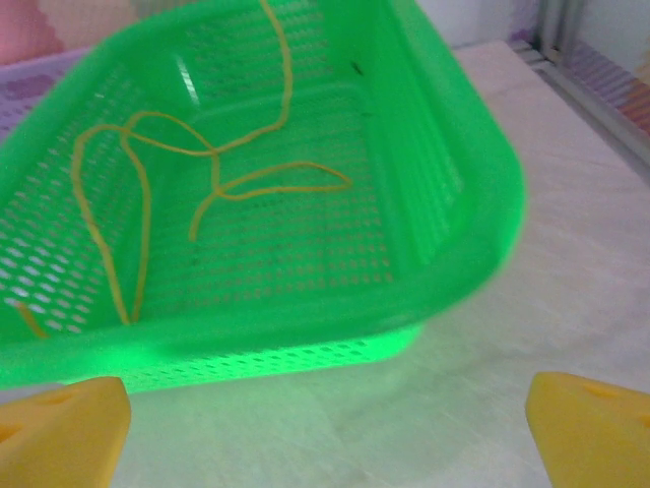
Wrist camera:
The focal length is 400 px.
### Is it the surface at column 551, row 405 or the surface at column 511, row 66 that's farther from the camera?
The surface at column 511, row 66

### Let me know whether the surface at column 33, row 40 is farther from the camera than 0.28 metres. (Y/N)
Y

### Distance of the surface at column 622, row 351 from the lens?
Roughly 0.186 metres

